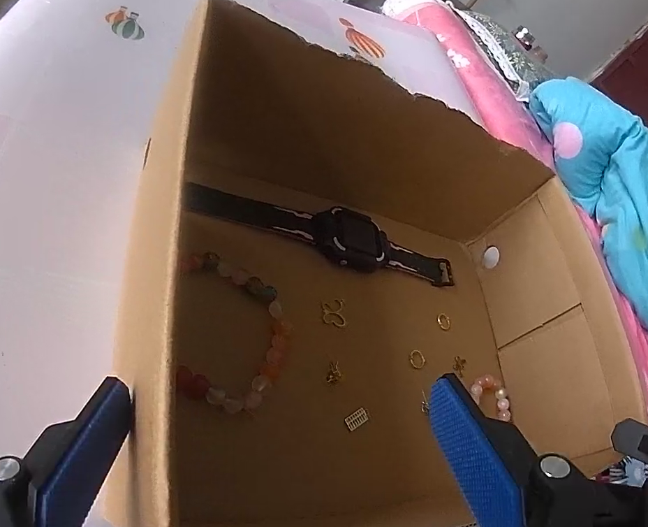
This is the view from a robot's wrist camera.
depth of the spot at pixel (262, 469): 185mm
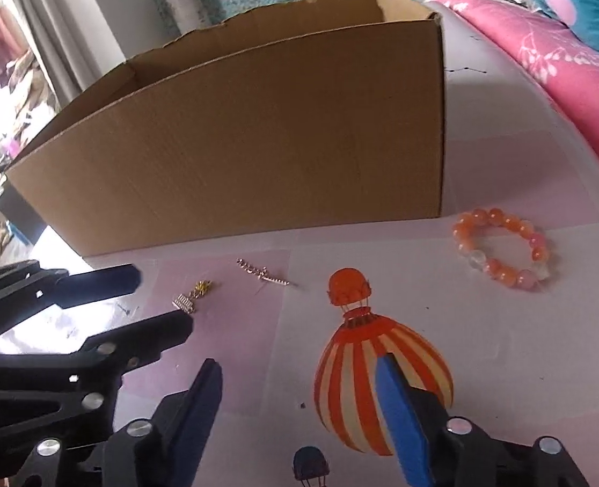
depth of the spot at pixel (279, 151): 152mm
